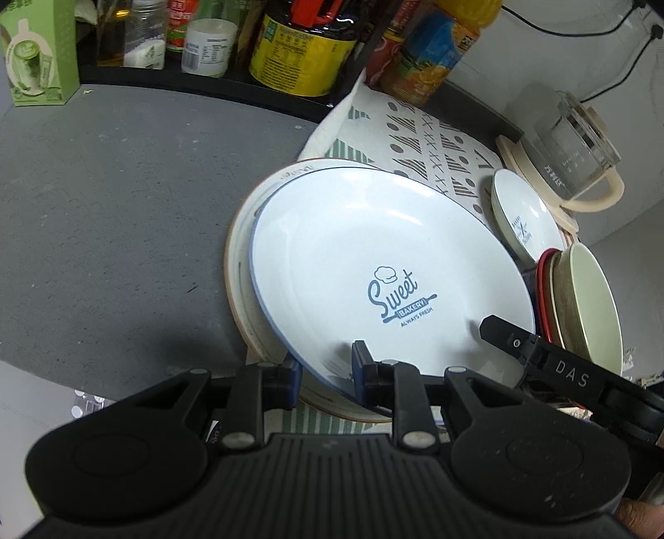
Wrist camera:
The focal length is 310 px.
Question: please estimate depth for the spot at pixel <461, 389>
Roughly is fine.
Answer: approximately 82mm

Question: please estimate depth for the spot at pixel <377, 17>
Roughly is fine.
Answer: approximately 224mm

Question: please estimate depth for the spot at pixel <490, 103>
Roughly is fine.
Answer: approximately 477mm

Question: please estimate depth for the spot at pixel <310, 183>
Roughly is fine.
Answer: approximately 204mm

